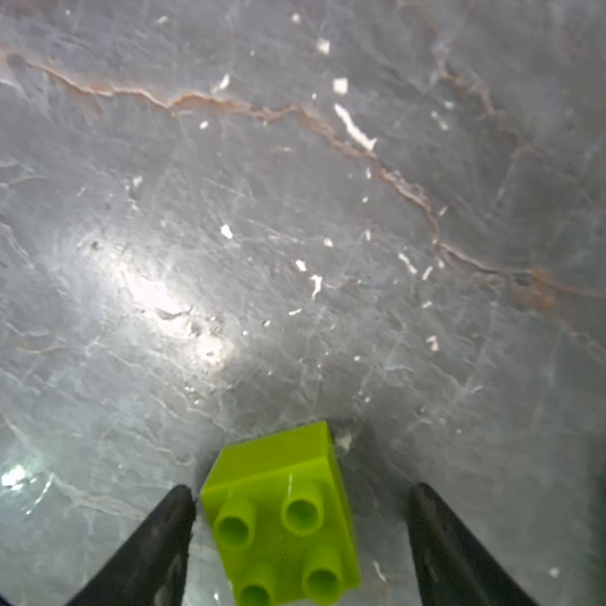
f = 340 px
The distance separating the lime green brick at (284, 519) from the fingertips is 2.1 centimetres.
